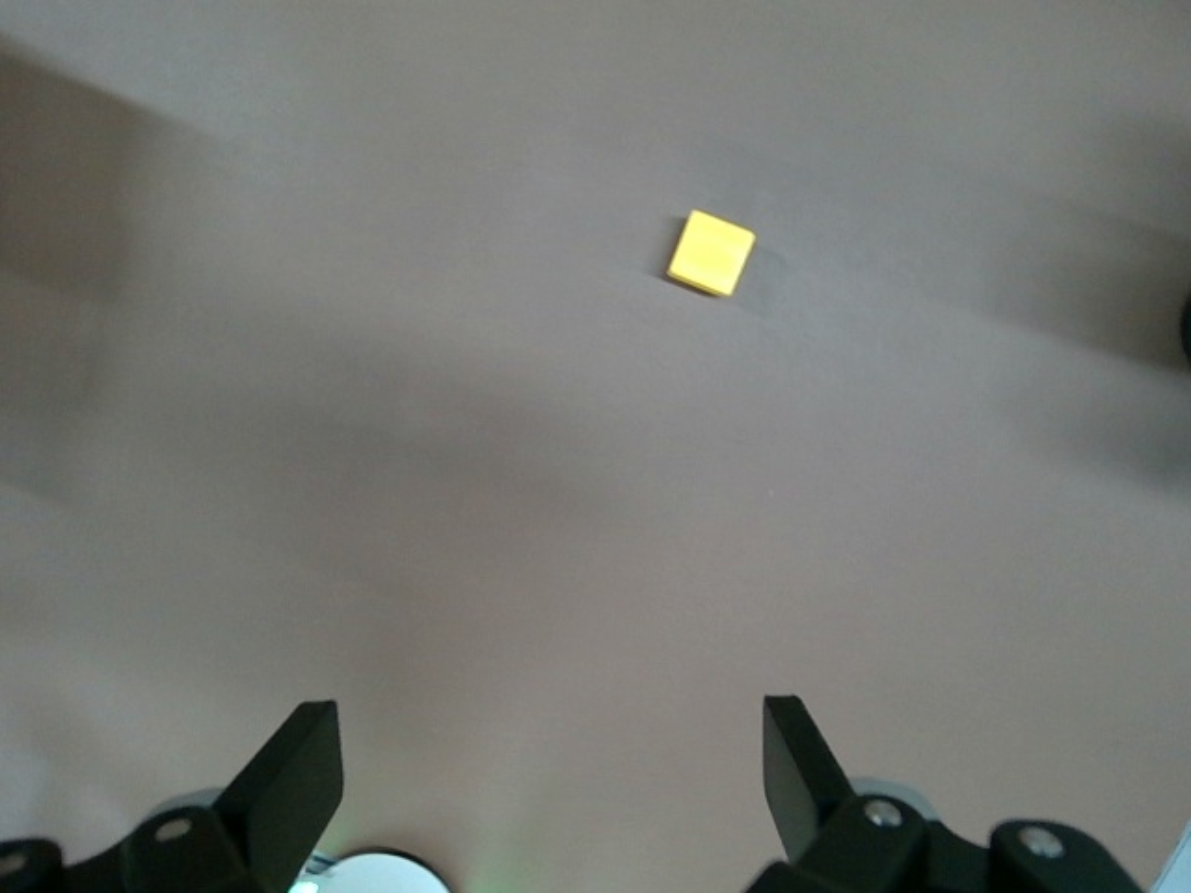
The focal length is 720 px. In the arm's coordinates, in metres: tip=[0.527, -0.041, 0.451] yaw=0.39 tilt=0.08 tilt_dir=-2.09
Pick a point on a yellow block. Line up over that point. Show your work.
Yellow block: pixel (713, 250)
Where the gripper would land: (614, 433)
Offset right in the picture: about 0.076 m
Offset up in the picture: about 0.142 m
Picture right, in the arm's axes = (cos(yaw), sin(yaw)) = (cos(0.39), sin(0.39)) = (0.925, 0.380)
Picture up, in the arm's axes = (-sin(yaw), cos(yaw)) = (-0.380, 0.925)
Move = offset right * picture right + offset up * picture up = 0.076 * (0.925, 0.380) + 0.142 * (-0.380, 0.925) = (0.016, 0.160) m
New position = tip + move = (0.527, -0.041) + (0.016, 0.160) = (0.543, 0.119) m
Distance to move = sqrt(0.016^2 + 0.160^2) = 0.161 m
Already lined up (within 0.02 m)? 0.161 >= 0.02, so no
